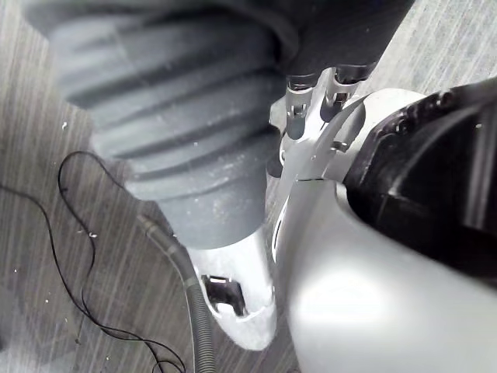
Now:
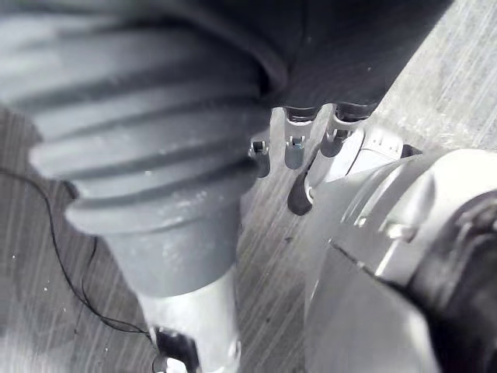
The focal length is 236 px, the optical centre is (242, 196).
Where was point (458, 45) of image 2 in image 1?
[429, 50]
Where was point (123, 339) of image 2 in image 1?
[123, 347]
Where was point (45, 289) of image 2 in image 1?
[46, 301]
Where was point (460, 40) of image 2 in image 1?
[431, 46]
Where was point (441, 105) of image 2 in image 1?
hidden
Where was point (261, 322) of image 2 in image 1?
hidden
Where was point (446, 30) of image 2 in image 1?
[416, 37]
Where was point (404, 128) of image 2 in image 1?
hidden
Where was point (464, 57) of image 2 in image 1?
[436, 61]
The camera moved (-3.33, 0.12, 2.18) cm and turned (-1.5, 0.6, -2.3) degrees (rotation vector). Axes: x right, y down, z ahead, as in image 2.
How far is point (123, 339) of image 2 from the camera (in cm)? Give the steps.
Same point in image 1: (123, 347)
Lens distortion: small
Without the rotation = (123, 347) rotated by (1.5, -0.6, 2.3) degrees = (116, 334)
Shift in x = 116 − 123 = -7 px, too small to triangulate
Depth ≈ 70.2 cm
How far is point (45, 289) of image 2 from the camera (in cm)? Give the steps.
Same point in image 1: (46, 301)
Lens distortion: small
Without the rotation = (46, 301) rotated by (1.5, -0.6, 2.3) degrees = (40, 287)
Shift in x = 40 − 45 = -5 px, too small to triangulate
Depth ≈ 71.7 cm
